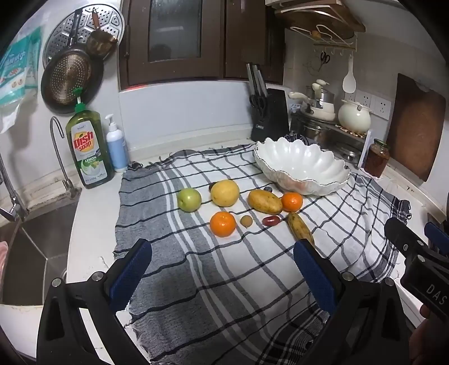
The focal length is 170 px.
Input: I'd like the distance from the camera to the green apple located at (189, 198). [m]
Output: It's about 0.331 m away.
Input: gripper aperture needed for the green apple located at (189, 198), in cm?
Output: Maybe 4.8 cm.
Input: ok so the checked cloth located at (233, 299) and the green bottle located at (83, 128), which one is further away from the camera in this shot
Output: The more distant is the green bottle.
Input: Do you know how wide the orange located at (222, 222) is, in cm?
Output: Looks like 4.4 cm.
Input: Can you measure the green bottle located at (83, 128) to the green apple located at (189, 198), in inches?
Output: Best guess: 13.8 in.
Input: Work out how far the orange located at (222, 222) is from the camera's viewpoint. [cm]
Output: 28.8 cm, roughly.
